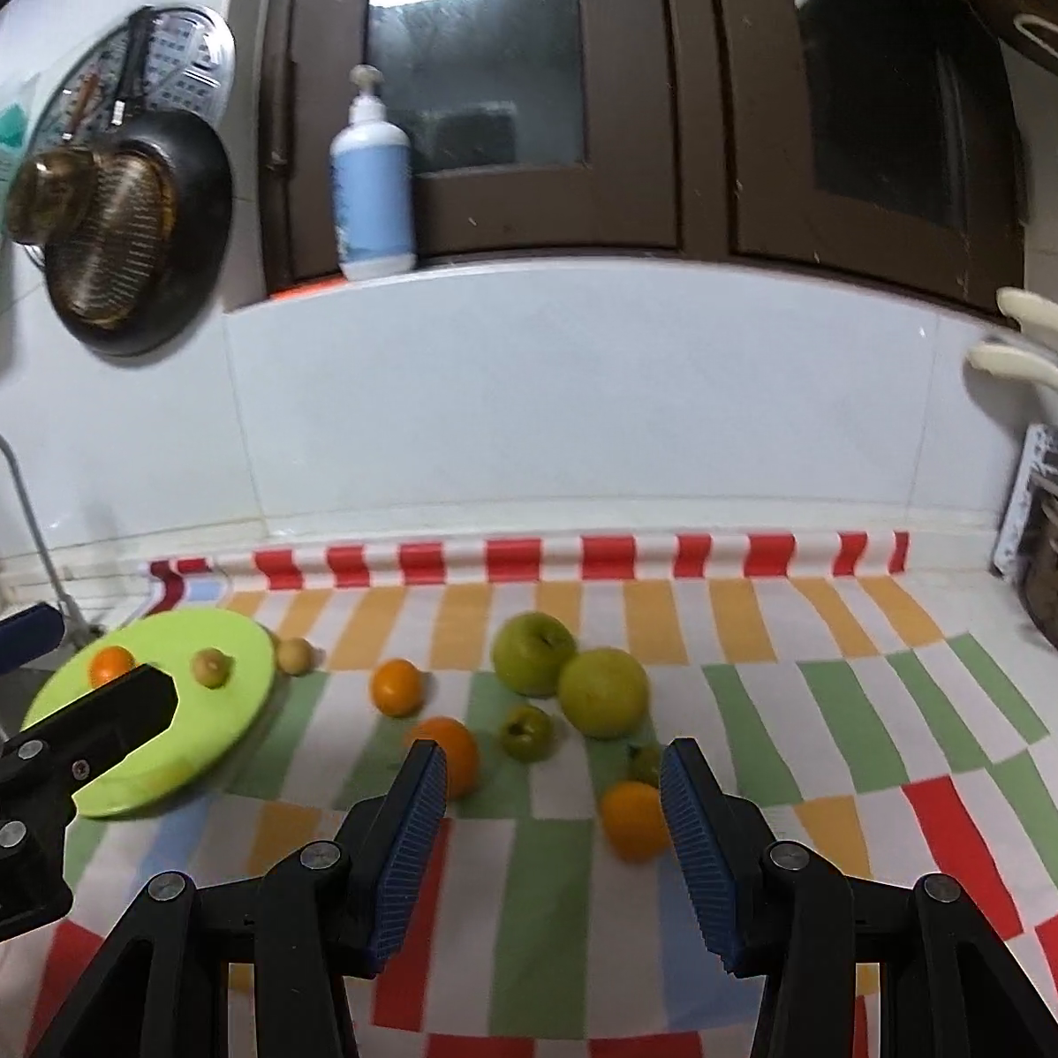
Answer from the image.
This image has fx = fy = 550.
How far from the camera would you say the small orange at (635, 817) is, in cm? About 22.5 centimeters
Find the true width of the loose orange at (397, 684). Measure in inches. About 1.4 inches
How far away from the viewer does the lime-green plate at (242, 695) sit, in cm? About 31.0 centimeters
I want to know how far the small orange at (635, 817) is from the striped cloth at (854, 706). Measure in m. About 0.178 meters
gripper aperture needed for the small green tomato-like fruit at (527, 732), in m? About 0.028 meters
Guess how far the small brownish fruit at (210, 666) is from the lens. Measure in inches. About 12.6 inches
